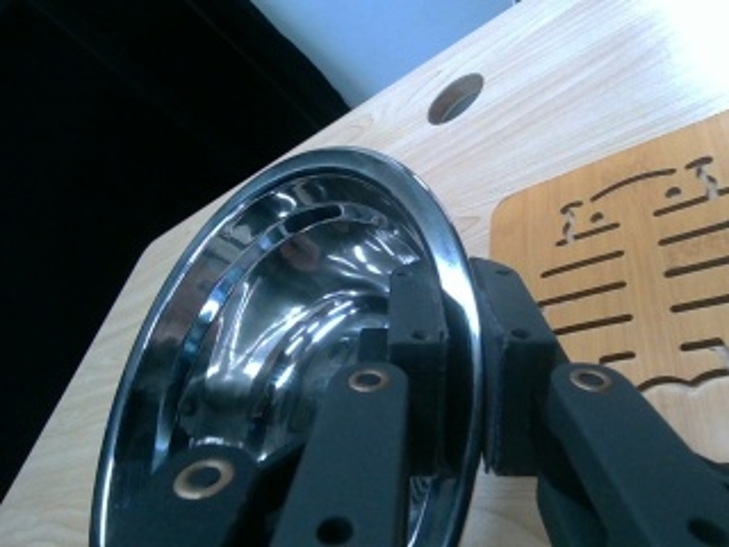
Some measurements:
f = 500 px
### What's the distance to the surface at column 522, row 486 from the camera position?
About 172 millimetres.

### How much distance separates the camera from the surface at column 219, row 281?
About 199 millimetres.

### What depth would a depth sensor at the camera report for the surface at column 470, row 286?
About 92 millimetres.

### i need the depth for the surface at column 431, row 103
About 383 millimetres.

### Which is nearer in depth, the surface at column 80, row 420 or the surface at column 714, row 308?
The surface at column 714, row 308.

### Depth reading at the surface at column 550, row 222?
About 227 millimetres.

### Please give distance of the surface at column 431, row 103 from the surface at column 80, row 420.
About 467 millimetres.

